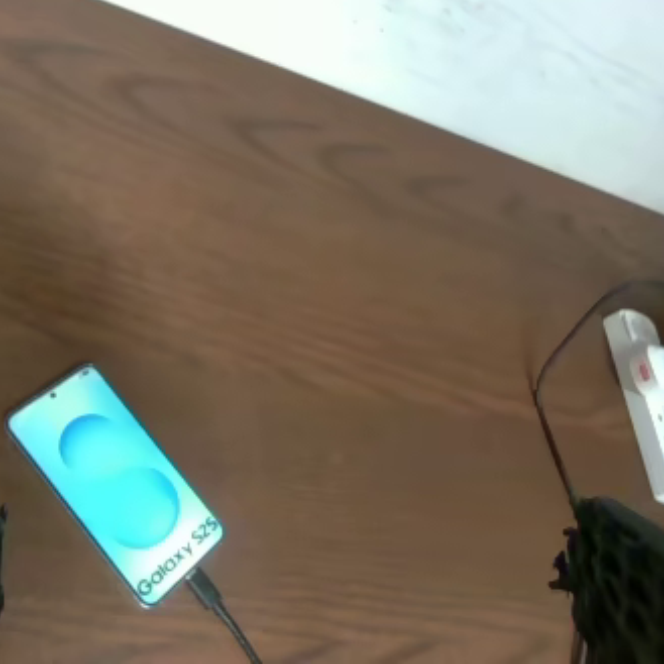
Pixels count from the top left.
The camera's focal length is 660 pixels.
the phone physical width: 0.07 meters
real length of the phone: 0.14 meters
camera proximity the phone vs the white adapter: the phone
